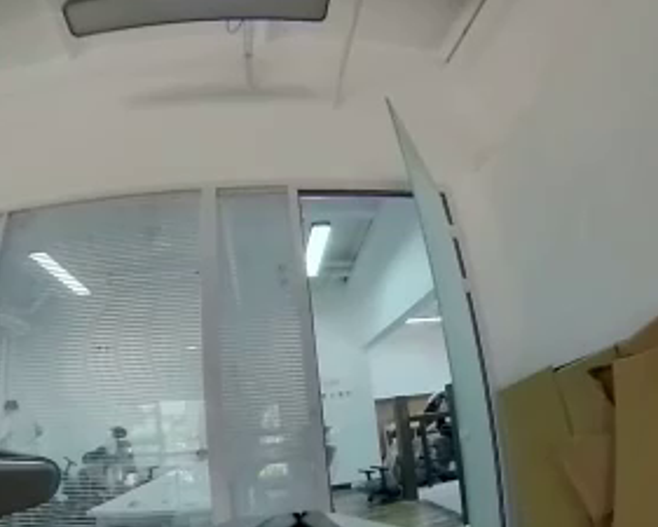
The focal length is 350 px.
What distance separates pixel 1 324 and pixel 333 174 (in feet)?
5.701

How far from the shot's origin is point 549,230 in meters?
1.470

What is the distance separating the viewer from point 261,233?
163.7 centimetres

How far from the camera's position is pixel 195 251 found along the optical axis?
5.001 ft

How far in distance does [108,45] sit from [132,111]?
2.409 feet

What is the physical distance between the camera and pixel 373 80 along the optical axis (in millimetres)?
2219

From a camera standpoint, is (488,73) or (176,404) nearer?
(176,404)

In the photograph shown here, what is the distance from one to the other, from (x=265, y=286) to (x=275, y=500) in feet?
2.937

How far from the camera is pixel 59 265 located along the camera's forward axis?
1373 millimetres

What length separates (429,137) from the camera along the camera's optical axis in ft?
6.870

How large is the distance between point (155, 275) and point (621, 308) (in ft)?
6.018

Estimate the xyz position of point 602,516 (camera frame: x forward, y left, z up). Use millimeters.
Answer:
(721, -830, -691)

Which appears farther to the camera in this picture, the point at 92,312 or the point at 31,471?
the point at 92,312

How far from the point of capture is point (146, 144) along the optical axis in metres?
1.719

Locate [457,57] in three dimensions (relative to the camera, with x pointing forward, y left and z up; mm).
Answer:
(2344, -887, 1463)

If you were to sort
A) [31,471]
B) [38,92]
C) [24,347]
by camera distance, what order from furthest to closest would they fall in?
[38,92] → [24,347] → [31,471]

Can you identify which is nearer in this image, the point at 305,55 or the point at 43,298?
the point at 43,298

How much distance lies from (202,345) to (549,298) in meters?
1.494

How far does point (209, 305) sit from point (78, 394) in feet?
2.173

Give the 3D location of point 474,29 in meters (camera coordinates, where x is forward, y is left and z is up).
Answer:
(2.153, -0.945, 1.578)

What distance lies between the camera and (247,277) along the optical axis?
5.023ft

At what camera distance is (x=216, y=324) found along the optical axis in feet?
4.610

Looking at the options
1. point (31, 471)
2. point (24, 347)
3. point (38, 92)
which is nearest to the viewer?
point (31, 471)
